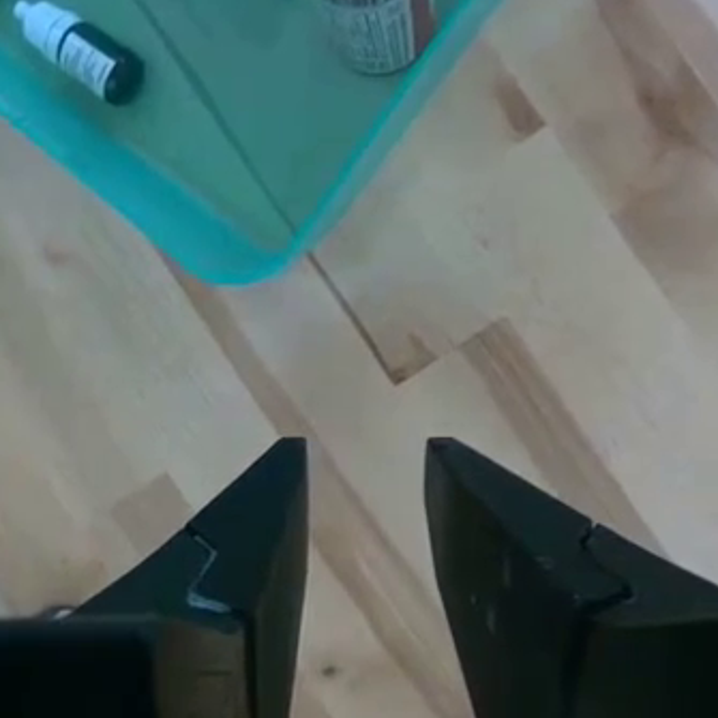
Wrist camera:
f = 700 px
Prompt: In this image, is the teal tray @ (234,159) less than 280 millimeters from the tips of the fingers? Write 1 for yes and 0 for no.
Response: 1

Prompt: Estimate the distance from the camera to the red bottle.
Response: approximately 173 millimeters

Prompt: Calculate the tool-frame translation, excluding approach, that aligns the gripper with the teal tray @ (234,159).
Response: left by 39 millimeters, then up by 35 millimeters

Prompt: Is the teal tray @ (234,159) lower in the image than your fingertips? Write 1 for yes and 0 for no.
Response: 0

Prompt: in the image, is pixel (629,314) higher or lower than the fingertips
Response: higher

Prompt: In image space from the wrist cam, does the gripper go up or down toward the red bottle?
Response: up

